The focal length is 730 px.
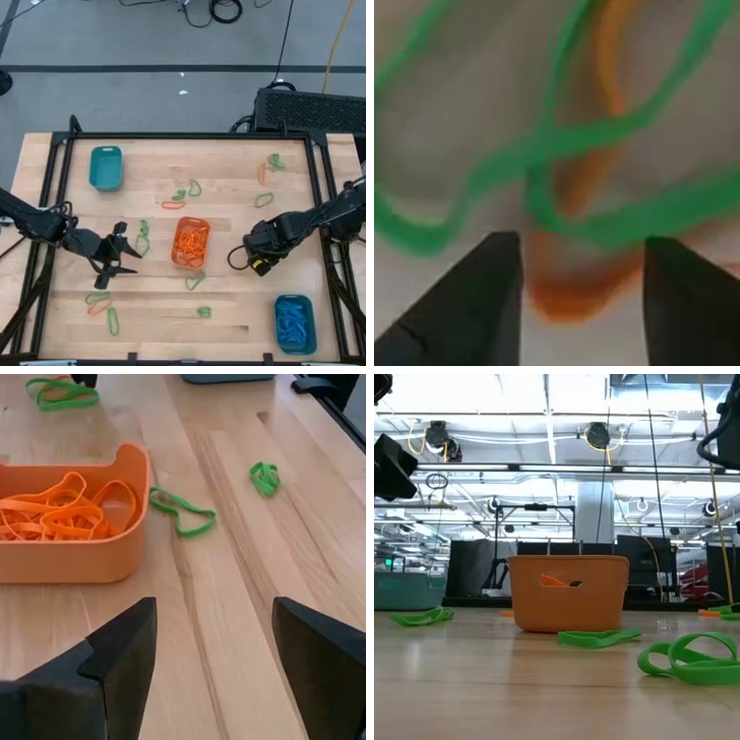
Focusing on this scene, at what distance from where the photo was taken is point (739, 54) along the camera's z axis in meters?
0.100

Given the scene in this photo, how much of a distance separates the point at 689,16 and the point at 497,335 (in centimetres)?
5.0

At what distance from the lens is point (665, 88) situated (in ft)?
0.329

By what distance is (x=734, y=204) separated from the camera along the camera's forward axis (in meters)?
0.111

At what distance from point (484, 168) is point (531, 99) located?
0.040 ft

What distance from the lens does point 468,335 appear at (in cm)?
7.2

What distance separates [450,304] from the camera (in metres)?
0.079

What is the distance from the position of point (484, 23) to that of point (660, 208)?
0.126ft

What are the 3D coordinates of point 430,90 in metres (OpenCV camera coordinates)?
(-0.018, -0.013, 0.100)

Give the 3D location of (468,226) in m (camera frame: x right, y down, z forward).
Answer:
(-0.014, 0.007, 0.111)

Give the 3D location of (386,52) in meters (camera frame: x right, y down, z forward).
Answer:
(-0.024, -0.018, 0.098)

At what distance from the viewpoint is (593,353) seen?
0.124m

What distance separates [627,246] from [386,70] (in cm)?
4.5

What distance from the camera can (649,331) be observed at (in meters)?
0.103

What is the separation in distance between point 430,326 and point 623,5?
0.047 m

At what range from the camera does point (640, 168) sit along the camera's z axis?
10.7 cm

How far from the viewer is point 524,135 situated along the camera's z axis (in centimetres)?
10.4
